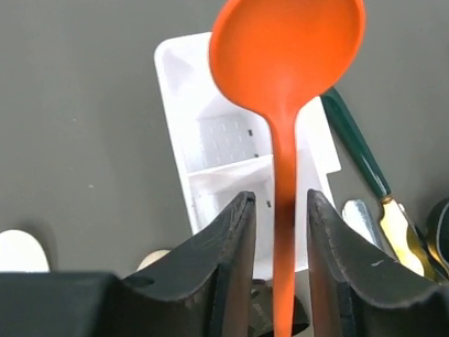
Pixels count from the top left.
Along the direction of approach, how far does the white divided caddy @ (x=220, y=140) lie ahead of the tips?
0.092 m more.

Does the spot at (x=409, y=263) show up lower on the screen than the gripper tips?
Yes.

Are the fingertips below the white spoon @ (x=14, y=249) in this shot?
No.

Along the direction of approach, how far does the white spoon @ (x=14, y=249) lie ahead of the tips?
0.022 m more.

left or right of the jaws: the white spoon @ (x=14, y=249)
Left, judging by the image.

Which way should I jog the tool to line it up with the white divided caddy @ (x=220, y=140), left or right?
Left!

